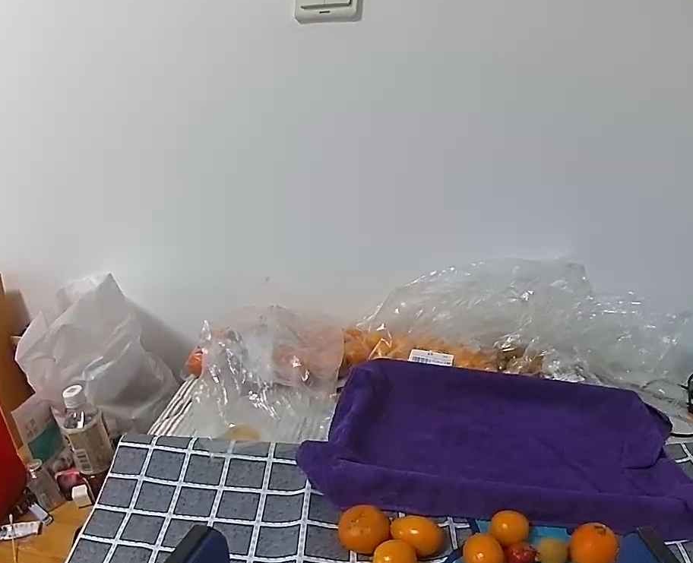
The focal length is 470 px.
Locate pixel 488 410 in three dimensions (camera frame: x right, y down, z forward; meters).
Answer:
(0.165, 0.148, 0.509)

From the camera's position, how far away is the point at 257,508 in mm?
376

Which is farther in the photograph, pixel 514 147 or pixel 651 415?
pixel 514 147

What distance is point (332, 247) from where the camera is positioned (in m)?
0.676

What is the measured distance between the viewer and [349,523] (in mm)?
327

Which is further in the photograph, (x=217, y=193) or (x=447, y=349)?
(x=217, y=193)

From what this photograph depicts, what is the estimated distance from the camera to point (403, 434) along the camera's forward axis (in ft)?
1.542

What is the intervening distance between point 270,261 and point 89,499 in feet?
1.525

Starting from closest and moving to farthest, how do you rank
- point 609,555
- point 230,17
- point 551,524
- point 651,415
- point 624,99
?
1. point 609,555
2. point 551,524
3. point 651,415
4. point 624,99
5. point 230,17

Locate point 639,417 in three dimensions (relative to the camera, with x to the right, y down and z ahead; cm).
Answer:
(33.4, 14.3, 44.2)

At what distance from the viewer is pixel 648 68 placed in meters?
0.532

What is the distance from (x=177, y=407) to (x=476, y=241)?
456mm

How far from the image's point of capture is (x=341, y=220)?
665mm

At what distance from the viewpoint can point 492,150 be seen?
0.608m

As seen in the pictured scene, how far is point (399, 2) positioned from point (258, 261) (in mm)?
426

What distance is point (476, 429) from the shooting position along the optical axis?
1.559 feet

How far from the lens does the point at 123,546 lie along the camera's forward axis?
322mm

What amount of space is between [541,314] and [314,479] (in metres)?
0.398

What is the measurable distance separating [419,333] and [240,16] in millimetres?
534

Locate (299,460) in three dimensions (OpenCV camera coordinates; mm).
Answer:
(-43, 152, 381)

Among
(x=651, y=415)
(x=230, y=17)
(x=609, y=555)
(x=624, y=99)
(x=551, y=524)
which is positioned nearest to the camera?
(x=609, y=555)

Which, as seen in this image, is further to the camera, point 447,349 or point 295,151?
point 295,151

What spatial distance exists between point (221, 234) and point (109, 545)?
1.538 ft
